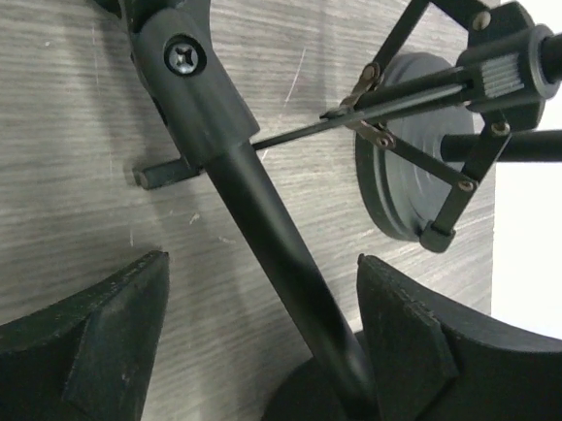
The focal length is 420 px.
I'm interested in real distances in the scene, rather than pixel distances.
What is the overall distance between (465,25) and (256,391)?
0.170 metres

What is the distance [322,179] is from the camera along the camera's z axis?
20.8 centimetres

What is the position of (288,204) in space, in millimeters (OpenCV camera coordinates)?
(3, -3, 193)

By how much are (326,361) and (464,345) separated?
2.89 inches

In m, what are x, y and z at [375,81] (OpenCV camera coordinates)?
(0.041, -0.056, 0.184)

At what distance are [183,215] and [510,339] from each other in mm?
113

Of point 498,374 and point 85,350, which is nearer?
point 498,374

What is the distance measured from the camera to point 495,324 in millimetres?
87

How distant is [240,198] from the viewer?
0.391ft

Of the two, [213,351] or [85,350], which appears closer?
[85,350]

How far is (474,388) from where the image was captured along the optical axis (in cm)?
6.8

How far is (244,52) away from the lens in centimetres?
17.0

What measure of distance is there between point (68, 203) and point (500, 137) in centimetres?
15.3

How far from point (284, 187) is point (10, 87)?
11.1cm

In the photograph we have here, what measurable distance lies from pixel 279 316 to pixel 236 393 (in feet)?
0.124

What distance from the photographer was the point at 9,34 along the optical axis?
0.114 m

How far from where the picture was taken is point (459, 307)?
0.098 m

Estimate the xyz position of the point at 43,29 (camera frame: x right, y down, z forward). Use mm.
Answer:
(-69, -53, 119)

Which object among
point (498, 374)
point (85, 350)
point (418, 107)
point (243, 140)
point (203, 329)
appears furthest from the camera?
point (203, 329)

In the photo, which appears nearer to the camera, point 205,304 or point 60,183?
point 60,183

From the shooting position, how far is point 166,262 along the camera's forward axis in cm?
14.7

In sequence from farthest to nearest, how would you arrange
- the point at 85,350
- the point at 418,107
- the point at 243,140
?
the point at 418,107
the point at 243,140
the point at 85,350

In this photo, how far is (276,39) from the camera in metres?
0.181
